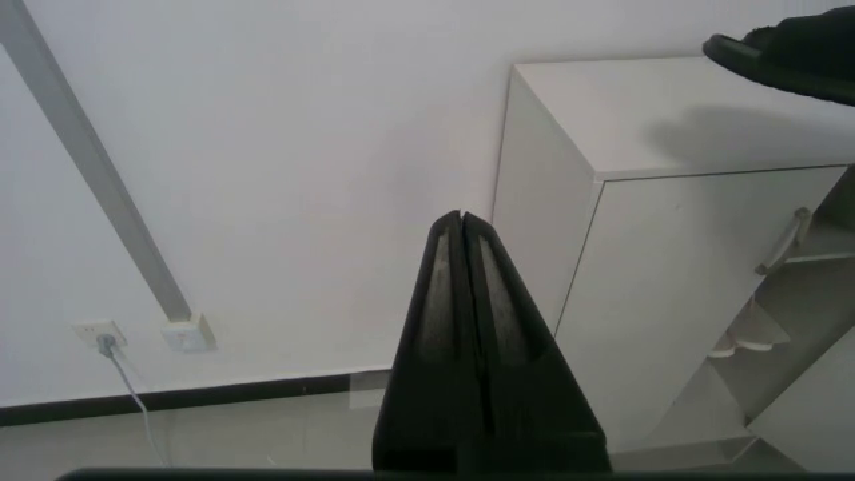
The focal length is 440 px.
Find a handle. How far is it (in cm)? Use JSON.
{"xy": [791, 241], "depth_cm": 46.1}
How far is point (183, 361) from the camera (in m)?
0.91
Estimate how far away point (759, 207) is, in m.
0.43
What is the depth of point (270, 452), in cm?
94.6
